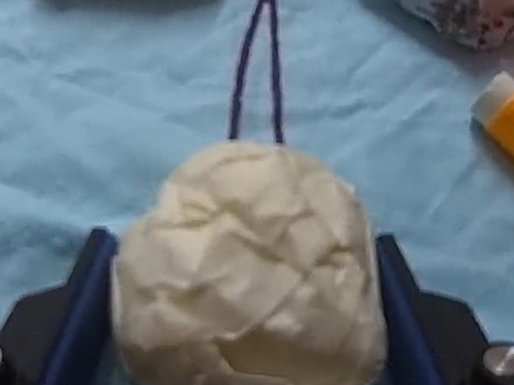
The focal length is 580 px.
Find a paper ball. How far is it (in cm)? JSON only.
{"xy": [245, 289], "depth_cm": 8.7}
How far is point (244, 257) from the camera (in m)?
0.090
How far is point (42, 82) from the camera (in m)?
0.152
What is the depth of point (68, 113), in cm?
14.7
